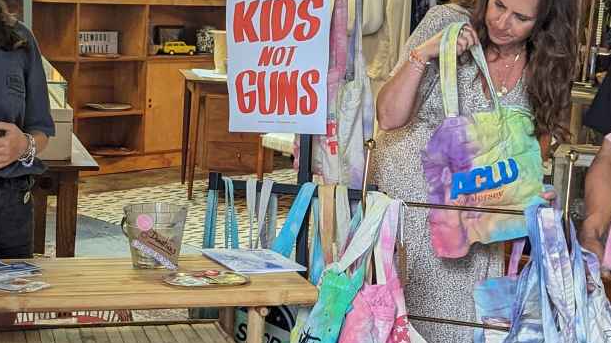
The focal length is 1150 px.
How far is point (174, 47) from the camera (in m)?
8.00
